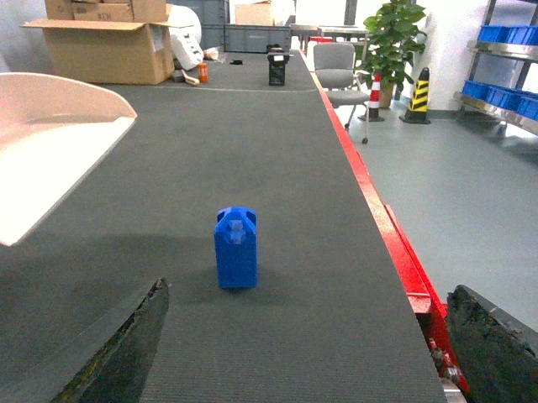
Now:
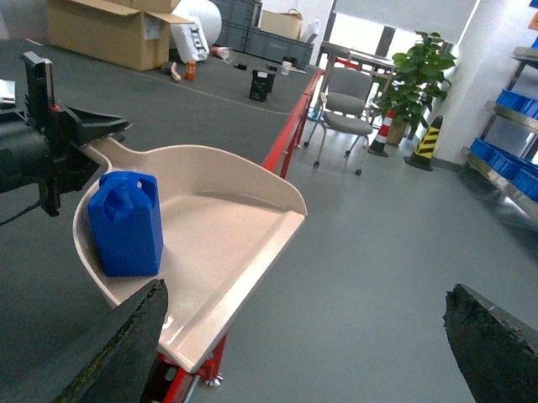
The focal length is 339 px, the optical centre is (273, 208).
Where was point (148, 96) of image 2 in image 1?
[183, 102]
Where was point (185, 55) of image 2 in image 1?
[185, 62]
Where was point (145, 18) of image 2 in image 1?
[150, 29]
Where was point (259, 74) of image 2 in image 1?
[275, 58]
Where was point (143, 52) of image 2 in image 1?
[155, 65]
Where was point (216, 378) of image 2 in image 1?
hidden
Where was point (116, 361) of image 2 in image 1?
on the gripper
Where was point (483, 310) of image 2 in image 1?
on the gripper
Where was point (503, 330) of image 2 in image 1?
on the gripper
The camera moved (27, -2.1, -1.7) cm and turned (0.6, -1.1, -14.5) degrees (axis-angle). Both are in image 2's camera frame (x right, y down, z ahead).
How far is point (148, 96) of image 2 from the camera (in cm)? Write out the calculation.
Match in image 1: (183, 102)
Lens distortion: small
With the camera's turn undone = (183, 102) rotated by (-0.6, 1.1, 14.5) degrees = (219, 88)
Disparity in x = 219 - 148 = 71 px
Pixels from centre = 219 - 273 = -54 px
Depth = (focal length × move right - pixels from centre × move ahead) / disparity = (339 × 27 - (-54) × (-1.7)) / 71 = (9153 - 91.8) / 71 = 9061.2 / 71 = 127.6 cm
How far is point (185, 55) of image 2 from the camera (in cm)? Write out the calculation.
Match in image 1: (185, 62)
Lens distortion: small
With the camera's turn undone = (185, 62) rotated by (-0.6, 1.1, 14.5) degrees = (231, 50)
Disparity in x = 231 - 185 = 46 px
Pixels from centre = 231 - 273 = -42 px
Depth = (focal length × move right - pixels from centre × move ahead) / disparity = (339 × 27 - (-42) × (-1.7)) / 46 = (9153 - 71.4) / 46 = 9081.6 / 46 = 197.4 cm
